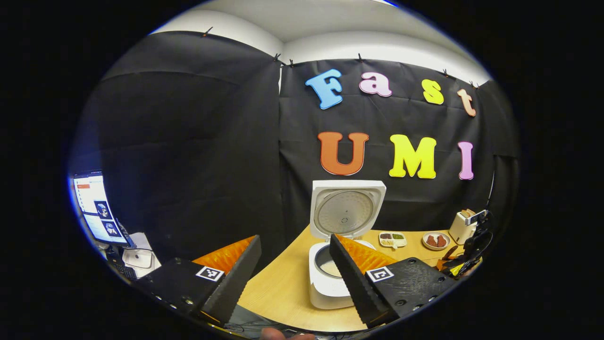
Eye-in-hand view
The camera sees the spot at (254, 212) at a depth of 841 millimetres.
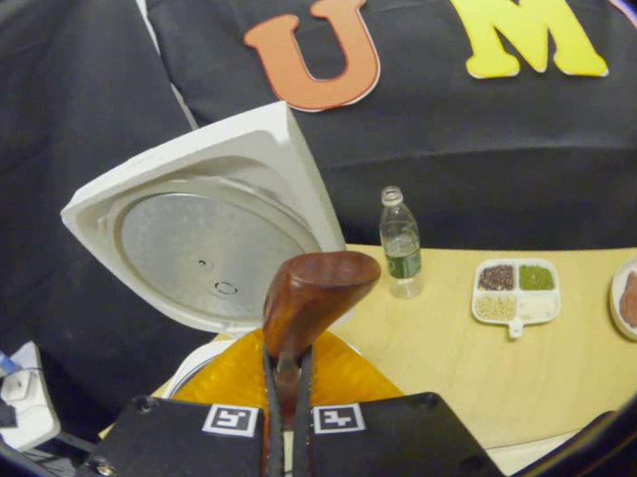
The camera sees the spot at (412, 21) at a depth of 392 millimetres.
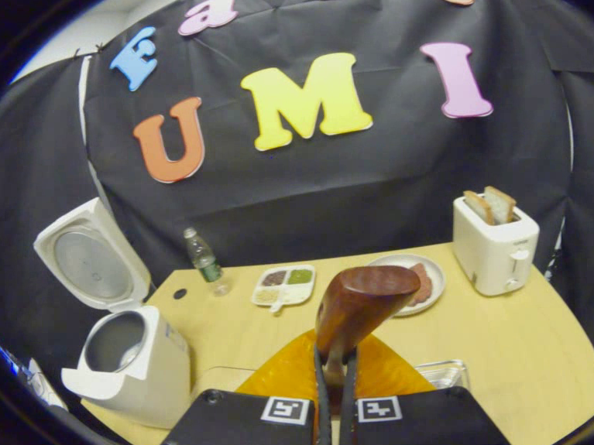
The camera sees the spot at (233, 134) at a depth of 727 millimetres.
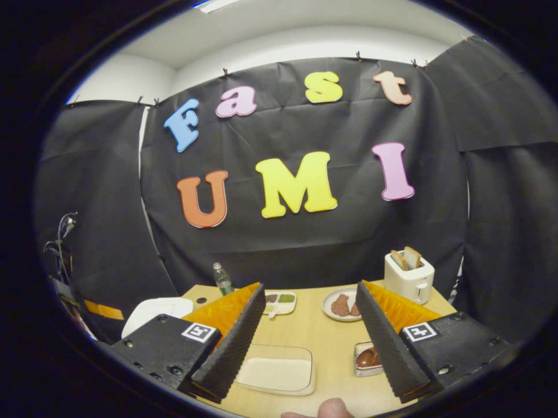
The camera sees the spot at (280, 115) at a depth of 834 millimetres.
